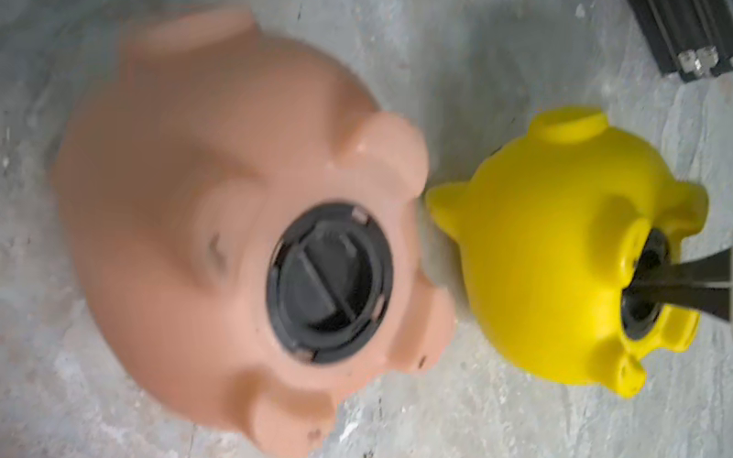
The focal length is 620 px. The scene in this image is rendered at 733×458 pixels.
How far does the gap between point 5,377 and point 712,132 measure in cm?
48.2

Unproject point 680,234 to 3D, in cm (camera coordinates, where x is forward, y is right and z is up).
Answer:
(26.4, 14.0, -0.3)

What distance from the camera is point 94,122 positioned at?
0.556 ft

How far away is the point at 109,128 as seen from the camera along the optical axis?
0.164 m

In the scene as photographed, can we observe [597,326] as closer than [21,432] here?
No

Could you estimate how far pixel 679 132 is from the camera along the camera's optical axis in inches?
17.44

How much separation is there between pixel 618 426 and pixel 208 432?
0.918 feet

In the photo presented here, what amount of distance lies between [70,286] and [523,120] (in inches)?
9.68

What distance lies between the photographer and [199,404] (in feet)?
0.570

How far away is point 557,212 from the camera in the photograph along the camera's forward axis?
250 mm

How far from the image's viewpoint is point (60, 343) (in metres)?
0.223

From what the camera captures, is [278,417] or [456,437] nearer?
[278,417]

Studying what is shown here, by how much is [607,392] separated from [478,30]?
22.9 cm

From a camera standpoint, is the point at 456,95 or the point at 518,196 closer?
the point at 518,196

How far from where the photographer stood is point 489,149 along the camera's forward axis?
33.9cm

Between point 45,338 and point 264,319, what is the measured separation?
0.103 m

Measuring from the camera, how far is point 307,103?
0.169m

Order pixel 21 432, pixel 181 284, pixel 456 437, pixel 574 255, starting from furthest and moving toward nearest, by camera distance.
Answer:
pixel 456 437 → pixel 574 255 → pixel 21 432 → pixel 181 284

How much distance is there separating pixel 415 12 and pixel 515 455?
0.763 ft

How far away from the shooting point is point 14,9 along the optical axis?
0.223 m

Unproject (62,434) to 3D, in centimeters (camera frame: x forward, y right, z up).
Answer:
(22.1, -10.7, -6.9)

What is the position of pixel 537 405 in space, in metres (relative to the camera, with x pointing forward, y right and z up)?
(0.352, 0.103, -0.099)

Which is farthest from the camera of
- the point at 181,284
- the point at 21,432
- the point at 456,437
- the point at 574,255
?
the point at 456,437
